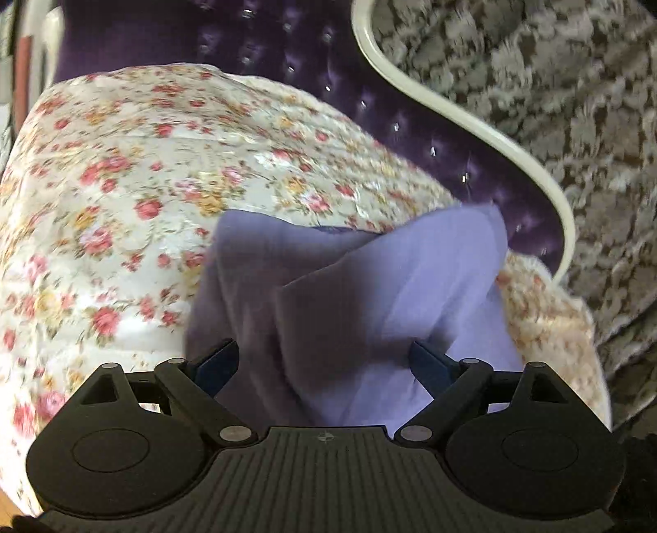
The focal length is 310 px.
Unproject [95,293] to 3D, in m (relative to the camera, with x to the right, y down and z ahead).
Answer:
(-0.168, 0.014, 0.179)

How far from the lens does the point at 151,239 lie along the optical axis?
0.720 ft

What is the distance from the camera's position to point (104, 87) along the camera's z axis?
12.28 inches

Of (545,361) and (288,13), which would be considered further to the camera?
(288,13)

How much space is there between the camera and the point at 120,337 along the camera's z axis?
6.89 inches

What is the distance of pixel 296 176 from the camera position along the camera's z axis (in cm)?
32.2

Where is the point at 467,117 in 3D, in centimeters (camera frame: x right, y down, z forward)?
(32.8, -36.0, 58.0)

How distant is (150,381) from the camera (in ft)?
0.27

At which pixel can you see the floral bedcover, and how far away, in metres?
(123, 185), 0.228 metres

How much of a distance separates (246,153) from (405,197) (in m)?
0.29

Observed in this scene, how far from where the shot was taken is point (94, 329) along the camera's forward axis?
0.550 feet

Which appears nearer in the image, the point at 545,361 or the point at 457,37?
the point at 545,361

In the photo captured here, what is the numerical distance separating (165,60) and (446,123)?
0.62 metres

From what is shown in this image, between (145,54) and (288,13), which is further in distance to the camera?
(288,13)

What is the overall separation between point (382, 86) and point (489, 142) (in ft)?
0.91

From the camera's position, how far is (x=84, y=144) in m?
0.25

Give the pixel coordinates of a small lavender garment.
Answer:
(361,295)

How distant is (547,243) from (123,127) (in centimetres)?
87.2

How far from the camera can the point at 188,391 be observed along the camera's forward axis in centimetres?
7.6
